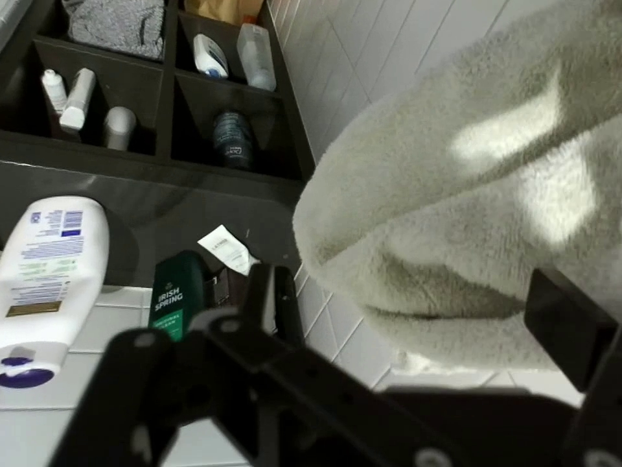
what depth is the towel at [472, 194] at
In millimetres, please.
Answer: Estimated at 193 millimetres.
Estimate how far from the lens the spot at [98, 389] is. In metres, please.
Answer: It's about 0.092 metres away.
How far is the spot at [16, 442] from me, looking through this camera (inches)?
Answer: 20.1 inches.
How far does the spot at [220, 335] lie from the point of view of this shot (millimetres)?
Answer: Approximately 111 millimetres.
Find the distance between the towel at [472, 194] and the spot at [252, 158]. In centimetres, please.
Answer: ~61.4 centimetres
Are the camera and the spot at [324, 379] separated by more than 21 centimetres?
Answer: Nope.
